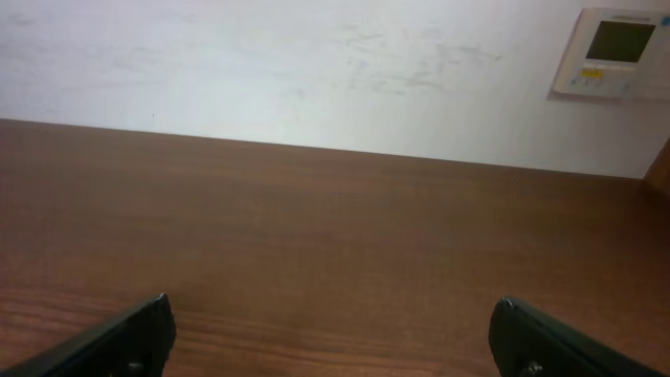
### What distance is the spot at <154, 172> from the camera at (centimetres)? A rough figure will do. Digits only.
50

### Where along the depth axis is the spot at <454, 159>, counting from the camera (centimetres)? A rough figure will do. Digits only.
63

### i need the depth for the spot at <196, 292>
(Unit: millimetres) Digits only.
313

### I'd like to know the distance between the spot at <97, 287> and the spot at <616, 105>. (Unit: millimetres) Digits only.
764

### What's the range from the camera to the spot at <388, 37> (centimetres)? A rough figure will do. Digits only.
53

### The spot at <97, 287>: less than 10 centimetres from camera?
no

